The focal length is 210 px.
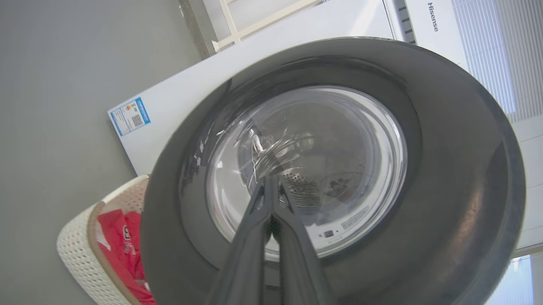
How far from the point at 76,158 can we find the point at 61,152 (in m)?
0.03

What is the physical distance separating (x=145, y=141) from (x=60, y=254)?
26.9 cm

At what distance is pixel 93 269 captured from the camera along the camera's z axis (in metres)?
0.32

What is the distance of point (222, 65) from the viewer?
45.7cm

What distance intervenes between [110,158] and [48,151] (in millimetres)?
135

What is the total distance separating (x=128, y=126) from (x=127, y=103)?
0.06m

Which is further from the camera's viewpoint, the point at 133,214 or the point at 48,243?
the point at 133,214

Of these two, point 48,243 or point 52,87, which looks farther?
point 52,87

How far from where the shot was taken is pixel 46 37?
0.49 metres

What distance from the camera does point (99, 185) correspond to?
488 mm

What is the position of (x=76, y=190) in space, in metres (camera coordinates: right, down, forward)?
(-0.429, 0.096, 0.433)

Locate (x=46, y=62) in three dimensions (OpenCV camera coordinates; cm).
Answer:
(-55.3, -20.7, 47.0)

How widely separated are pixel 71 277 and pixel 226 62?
517 millimetres

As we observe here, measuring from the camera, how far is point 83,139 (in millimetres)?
494

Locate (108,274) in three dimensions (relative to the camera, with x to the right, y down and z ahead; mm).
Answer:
(-259, 203, 313)

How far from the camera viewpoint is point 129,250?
0.42 meters

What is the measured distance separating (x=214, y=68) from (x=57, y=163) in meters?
0.39

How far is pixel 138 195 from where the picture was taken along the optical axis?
0.45 metres

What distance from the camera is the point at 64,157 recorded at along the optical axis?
437mm

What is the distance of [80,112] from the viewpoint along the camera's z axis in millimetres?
514
